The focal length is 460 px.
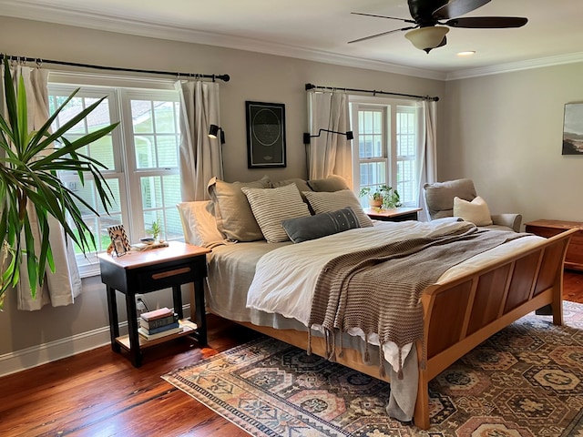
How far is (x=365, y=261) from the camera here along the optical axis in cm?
261

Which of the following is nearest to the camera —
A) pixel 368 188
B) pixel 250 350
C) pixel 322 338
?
pixel 322 338

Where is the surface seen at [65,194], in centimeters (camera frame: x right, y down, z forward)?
(-116, -12, 237)

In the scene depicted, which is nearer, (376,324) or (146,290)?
(376,324)

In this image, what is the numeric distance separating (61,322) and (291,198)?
6.26ft

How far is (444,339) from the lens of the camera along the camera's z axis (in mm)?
2441

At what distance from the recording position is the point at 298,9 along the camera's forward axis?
3.17 metres

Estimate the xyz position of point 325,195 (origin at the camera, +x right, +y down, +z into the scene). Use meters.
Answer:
(0.29, -0.20, 3.95)

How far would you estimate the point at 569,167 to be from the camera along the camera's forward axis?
5277 millimetres

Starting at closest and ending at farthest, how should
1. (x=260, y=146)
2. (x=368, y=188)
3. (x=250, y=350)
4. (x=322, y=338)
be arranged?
(x=322, y=338)
(x=250, y=350)
(x=260, y=146)
(x=368, y=188)

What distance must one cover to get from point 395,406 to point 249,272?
1260 millimetres

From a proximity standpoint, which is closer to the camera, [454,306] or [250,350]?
[454,306]

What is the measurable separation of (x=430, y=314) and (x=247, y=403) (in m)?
1.11

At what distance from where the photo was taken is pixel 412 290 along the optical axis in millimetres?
2246

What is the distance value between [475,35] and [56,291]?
388 cm

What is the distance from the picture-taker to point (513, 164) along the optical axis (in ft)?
18.8

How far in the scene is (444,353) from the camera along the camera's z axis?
2439 mm

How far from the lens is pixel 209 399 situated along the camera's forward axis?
8.48ft

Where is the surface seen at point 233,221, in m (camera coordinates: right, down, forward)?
(-0.45, 0.02, 3.55)

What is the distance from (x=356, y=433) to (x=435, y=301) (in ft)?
2.44

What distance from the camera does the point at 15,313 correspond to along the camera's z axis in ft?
9.86

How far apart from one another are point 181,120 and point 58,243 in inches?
51.6

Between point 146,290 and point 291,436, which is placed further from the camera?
point 146,290
